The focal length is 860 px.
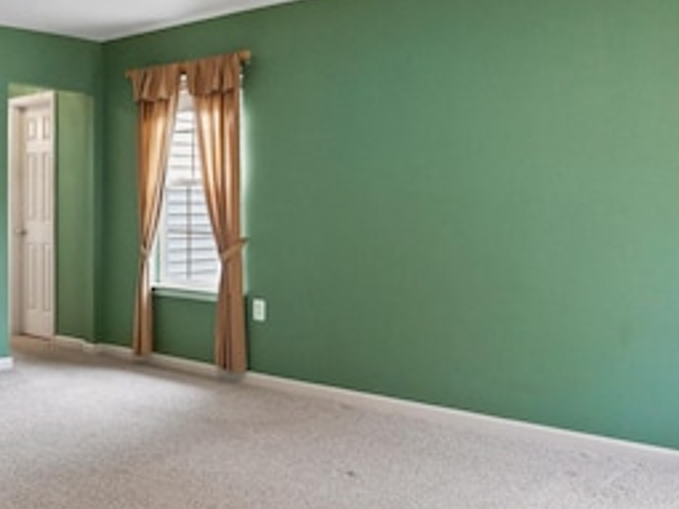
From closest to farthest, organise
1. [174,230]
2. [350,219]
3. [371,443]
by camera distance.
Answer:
1. [371,443]
2. [350,219]
3. [174,230]

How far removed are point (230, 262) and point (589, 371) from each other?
93.0 inches

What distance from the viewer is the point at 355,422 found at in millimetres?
4708

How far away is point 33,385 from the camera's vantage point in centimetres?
535

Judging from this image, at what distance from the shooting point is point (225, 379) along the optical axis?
566 centimetres

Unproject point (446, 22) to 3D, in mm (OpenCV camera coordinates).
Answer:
(560, -1261, 4672)

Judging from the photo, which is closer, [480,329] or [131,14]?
[480,329]

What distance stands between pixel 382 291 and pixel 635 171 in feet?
5.04

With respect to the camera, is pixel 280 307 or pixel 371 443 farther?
pixel 280 307

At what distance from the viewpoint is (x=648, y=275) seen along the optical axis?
13.4 feet

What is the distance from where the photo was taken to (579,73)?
426cm

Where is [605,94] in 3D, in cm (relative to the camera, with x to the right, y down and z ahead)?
(124, -76, 419)

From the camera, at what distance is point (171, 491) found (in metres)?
3.48

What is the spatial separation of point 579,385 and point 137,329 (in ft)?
10.5

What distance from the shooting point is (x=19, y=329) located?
24.0ft

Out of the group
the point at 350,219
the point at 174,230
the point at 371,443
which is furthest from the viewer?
the point at 174,230

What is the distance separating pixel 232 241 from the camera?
18.3 feet

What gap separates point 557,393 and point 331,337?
4.62 ft

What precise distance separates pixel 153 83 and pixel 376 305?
2.34 m

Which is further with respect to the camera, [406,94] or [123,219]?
[123,219]

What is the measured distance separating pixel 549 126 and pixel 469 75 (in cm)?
53

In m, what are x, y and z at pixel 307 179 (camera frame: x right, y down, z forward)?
(-0.21, -0.47, 5.28)

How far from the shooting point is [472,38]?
4581 millimetres
